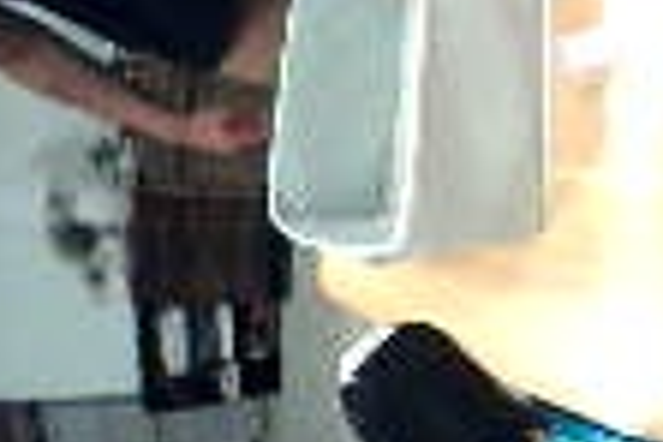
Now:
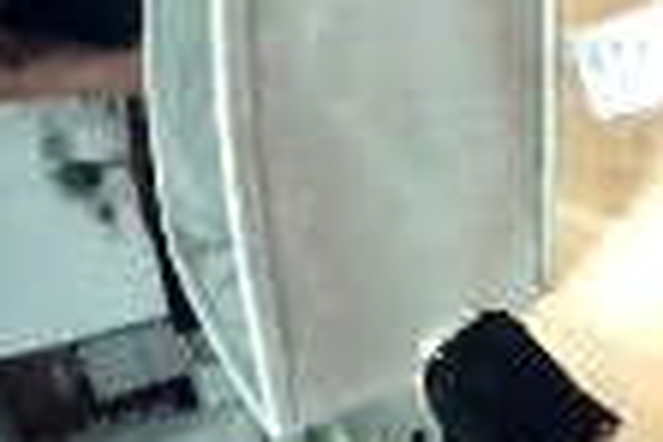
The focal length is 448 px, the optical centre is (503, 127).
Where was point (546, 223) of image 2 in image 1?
[546, 180]
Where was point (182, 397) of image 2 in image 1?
out of view
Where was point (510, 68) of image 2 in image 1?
[530, 84]
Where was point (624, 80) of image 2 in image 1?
[583, 56]
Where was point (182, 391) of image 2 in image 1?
out of view
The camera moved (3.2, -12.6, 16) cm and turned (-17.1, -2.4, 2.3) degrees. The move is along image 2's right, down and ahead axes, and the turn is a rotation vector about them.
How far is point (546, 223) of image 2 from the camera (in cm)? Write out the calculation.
In image 1: (546, 180)
Lens distortion: small
Without the rotation = (546, 180) rotated by (17.1, 2.4, -2.3) degrees = (565, 43)
Parallax in y = 43 - 223 = -180 px
Pixels from centre = 43 - 127 = -84 px
Depth = (focal length * move down - pixels from centre * move ahead) / parallax = (448 * (-12.6) - (-84) * 16) / (-180) = (-5644.8 - (-1344)) / (-180) = -4300.8 / (-180) = 23.9 cm
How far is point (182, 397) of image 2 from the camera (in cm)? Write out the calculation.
In image 1: out of view, so can't triangulate
Depth ≈ 237.4 cm
